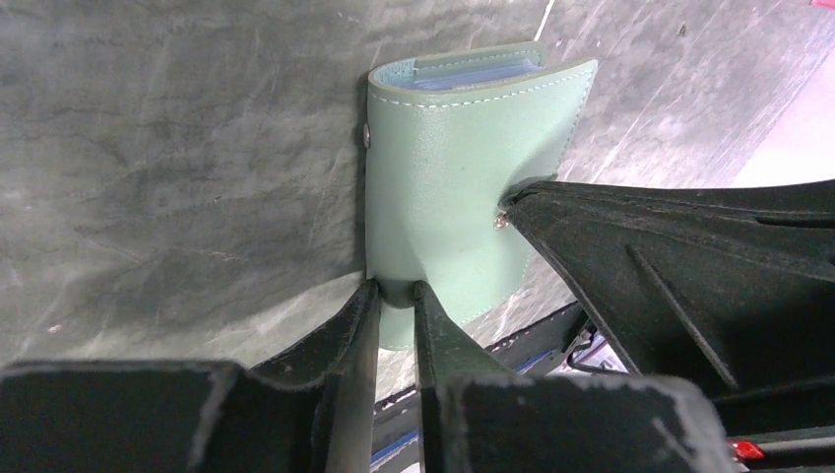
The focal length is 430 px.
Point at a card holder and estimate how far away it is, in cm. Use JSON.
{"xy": [448, 178], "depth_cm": 12.0}
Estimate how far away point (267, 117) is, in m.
0.102
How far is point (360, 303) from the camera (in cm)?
11.7
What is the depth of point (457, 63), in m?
0.128
